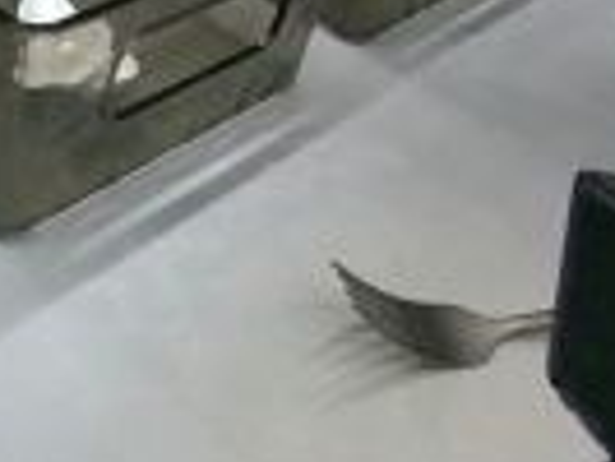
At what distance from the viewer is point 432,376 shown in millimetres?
299

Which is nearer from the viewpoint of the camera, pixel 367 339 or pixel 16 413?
pixel 16 413

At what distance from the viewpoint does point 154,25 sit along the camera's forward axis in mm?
275

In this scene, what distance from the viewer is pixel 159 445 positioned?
0.254 m

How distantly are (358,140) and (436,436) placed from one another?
12.4 centimetres

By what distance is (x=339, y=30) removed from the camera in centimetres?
41.6

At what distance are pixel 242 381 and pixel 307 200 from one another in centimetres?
8.2

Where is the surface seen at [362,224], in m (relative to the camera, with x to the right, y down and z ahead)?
(0.017, -0.003, 0.339)

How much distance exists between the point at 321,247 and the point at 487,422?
0.235 feet

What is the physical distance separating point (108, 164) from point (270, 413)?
0.297ft

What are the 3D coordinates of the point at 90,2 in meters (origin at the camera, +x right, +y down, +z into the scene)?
(-0.085, -0.090, 0.382)

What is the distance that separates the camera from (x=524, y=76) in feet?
1.431

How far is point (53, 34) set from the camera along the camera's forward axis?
24.0 centimetres

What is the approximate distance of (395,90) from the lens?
0.402 m

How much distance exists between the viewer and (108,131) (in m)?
0.291

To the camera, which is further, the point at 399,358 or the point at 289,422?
the point at 399,358

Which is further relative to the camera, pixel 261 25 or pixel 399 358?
pixel 261 25

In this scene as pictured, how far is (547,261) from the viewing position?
352mm

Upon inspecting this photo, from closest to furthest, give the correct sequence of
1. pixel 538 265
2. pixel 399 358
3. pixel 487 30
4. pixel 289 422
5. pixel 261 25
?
1. pixel 289 422
2. pixel 399 358
3. pixel 538 265
4. pixel 261 25
5. pixel 487 30

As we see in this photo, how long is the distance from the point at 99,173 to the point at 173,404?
0.078 meters

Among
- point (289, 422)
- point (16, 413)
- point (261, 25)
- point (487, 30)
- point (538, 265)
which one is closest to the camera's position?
point (16, 413)

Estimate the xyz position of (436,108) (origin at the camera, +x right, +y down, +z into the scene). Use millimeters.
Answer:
(48, -48, 401)
